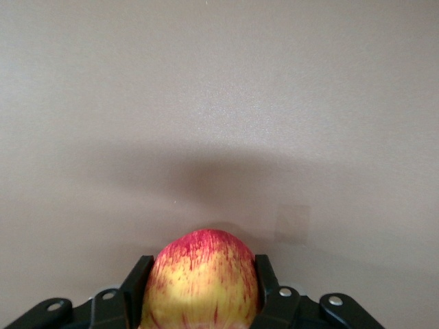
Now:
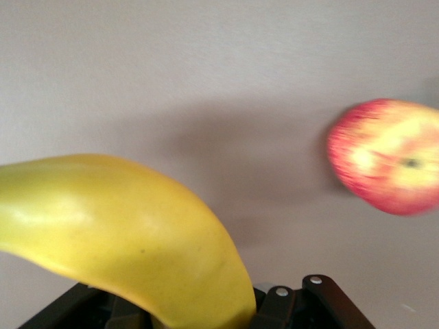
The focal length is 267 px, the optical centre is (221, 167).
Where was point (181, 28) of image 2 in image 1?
[62, 69]
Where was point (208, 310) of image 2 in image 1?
moved
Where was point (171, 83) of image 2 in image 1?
[35, 116]
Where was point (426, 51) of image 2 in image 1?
[282, 177]
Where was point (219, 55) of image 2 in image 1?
[90, 108]
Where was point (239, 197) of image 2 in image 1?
[66, 252]
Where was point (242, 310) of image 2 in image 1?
moved
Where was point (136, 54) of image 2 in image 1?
[11, 75]
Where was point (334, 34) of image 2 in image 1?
[202, 130]
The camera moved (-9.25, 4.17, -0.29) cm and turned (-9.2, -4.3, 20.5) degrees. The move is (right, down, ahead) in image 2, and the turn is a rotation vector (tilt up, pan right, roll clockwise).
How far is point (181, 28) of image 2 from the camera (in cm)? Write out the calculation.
Match in image 1: (62, 69)
Lens distortion: small
With the camera's turn undone = (62, 69) rotated by (9.2, 4.3, -20.5) degrees = (48, 85)
Parallax in x = 48 − 181 = -133 px
Pixels from centre = 48 − 221 = -173 px
Depth = (focal length × move right − pixels from centre × move ahead) / parallax = (267 × (-9.25) − (-173) × (-0.29)) / (-133) = (-2469.75 − 50.17) / (-133) = -2519.92 / (-133) = 18.9 cm
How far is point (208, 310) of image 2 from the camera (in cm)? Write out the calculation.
Match in image 1: it moved, so can't triangulate
Estimated depth ≈ 8.3 cm
